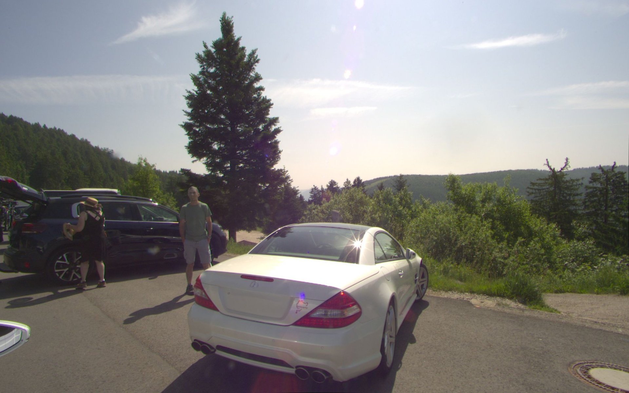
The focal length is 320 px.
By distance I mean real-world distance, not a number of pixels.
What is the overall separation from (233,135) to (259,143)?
1.38 metres

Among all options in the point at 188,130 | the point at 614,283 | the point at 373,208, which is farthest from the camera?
the point at 373,208

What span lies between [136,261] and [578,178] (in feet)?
205

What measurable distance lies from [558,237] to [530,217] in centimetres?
205

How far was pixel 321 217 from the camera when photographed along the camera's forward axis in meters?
23.8

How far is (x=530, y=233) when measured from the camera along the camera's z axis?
1536 centimetres

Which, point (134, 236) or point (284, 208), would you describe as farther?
point (284, 208)

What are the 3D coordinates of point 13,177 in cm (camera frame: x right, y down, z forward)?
(-543, -44, 579)

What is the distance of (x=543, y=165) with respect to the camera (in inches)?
1992

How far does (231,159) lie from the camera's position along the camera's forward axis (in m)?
17.1

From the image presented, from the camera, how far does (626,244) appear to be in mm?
25965

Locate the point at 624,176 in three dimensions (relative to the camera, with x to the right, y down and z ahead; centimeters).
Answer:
(4250, -344, 4416)

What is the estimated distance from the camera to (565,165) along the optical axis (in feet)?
163

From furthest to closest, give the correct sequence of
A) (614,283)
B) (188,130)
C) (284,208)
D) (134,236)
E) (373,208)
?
1. (284,208)
2. (373,208)
3. (188,130)
4. (614,283)
5. (134,236)

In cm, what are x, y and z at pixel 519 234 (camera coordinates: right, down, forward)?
(949, 145, 1496)

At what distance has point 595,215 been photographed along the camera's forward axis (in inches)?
1835

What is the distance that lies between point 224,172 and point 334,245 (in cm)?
1351

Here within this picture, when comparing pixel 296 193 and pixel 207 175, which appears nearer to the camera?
pixel 207 175

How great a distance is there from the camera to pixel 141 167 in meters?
21.0

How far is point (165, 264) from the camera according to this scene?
27.0 feet

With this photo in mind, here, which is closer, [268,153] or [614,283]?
[614,283]

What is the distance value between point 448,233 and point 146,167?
18.5 m

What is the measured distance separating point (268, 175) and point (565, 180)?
179ft
